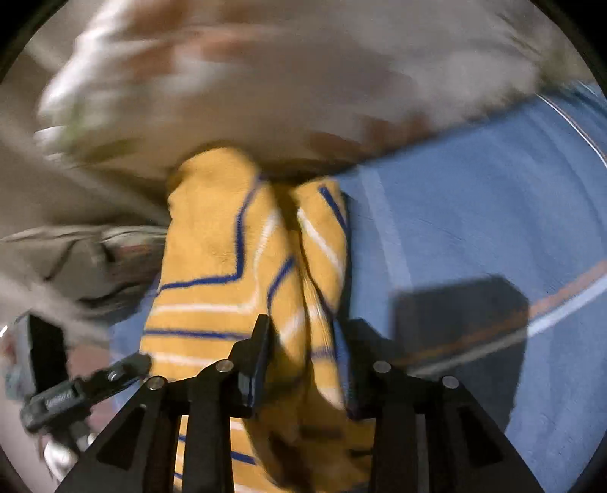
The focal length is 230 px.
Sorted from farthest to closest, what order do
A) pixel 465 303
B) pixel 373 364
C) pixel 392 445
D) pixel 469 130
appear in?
pixel 469 130
pixel 465 303
pixel 373 364
pixel 392 445

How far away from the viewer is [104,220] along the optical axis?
26.6cm

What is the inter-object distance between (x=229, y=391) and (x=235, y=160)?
0.145 meters

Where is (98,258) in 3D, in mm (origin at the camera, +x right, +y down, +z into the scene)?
(-293, -3, 248)

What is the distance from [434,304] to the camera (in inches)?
5.05

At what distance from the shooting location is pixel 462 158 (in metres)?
0.140

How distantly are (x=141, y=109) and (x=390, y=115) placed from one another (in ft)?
0.586

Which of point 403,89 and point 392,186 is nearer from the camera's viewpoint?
point 403,89

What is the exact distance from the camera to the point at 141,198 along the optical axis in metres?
0.255

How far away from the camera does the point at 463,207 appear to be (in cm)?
13.3

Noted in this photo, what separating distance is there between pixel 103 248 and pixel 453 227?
0.409 metres

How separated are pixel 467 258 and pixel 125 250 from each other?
15.98 inches

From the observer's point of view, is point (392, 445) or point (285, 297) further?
point (285, 297)

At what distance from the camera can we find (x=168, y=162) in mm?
167

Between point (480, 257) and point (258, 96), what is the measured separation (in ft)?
0.573

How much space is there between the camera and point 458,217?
0.133m

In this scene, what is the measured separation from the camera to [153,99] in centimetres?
9.9

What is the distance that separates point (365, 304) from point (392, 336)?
0.030 meters

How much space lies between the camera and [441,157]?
152 millimetres

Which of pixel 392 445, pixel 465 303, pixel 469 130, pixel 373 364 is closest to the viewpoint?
pixel 392 445

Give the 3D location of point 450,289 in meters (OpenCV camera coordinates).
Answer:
(0.097, 0.019, 0.125)

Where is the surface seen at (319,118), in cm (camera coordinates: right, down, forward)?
(1.5, -10.1, 14.4)
